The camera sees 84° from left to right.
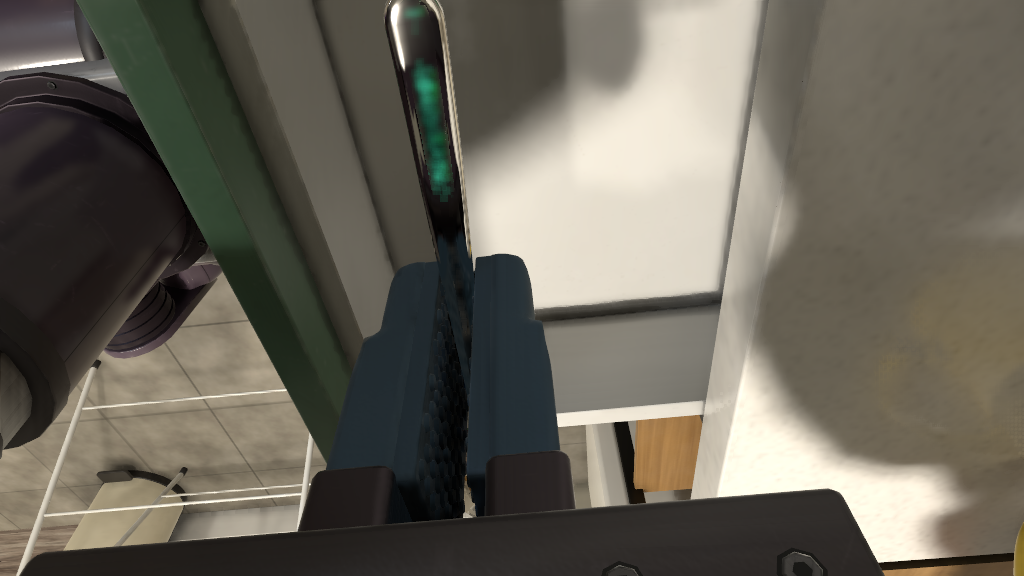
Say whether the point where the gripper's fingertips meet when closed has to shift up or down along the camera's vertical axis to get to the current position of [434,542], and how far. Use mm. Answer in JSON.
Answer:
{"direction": "down", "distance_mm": 20}

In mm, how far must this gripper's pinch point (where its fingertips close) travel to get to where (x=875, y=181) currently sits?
120

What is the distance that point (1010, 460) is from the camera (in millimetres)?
245

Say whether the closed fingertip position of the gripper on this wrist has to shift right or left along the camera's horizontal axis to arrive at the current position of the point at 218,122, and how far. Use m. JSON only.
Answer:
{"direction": "left", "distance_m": 0.089}

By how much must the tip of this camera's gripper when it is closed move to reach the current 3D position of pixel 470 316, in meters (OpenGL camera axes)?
(0.001, 0.002, 0.013)

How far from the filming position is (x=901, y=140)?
15.1 centimetres

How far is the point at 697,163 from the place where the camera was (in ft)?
1.02

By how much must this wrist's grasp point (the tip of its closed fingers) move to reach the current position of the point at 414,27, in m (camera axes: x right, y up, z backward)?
(-0.006, 0.049, 0.042)

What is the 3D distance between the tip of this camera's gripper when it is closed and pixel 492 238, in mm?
210

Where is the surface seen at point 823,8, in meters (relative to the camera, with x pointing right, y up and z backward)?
(0.071, 0.064, -0.130)

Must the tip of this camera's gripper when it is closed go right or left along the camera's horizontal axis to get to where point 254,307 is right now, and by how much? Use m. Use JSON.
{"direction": "left", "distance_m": 0.093}

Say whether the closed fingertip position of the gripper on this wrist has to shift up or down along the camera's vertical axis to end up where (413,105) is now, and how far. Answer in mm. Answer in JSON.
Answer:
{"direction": "up", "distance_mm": 39}

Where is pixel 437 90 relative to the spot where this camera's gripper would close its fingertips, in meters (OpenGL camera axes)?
(-0.003, 0.041, 0.035)

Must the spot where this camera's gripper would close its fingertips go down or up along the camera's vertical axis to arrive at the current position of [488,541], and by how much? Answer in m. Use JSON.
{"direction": "down", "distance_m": 0.020}

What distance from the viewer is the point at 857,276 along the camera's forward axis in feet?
0.59

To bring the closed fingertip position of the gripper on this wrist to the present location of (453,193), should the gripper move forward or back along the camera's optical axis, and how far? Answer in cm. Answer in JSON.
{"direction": "back", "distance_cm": 2.6}

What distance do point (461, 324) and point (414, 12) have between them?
0.193 ft

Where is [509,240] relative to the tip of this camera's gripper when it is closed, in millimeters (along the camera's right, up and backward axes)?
(8, 37, -208)
